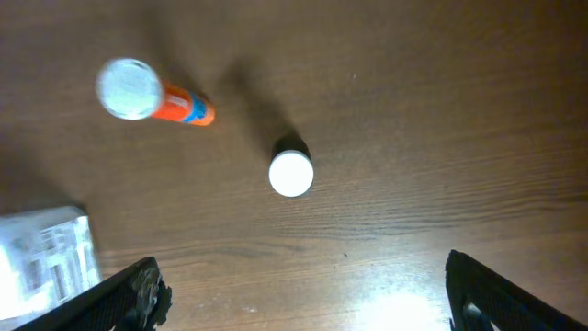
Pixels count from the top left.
What's the range from the camera to pixel x=319, y=49?
Around 12.1 in.
Calculate the distance from the orange bottle at x=158, y=97 to the dark bottle at x=291, y=172.
Around 3.7 in.
Find the distance between pixel x=256, y=271 and pixel x=538, y=232.
Around 12.2 in.
Is the orange bottle at x=158, y=97 out past 9 in from the camera? Answer yes or no.
No.
Depth estimate for the dark bottle at x=291, y=172, please.
Around 7.9 in.
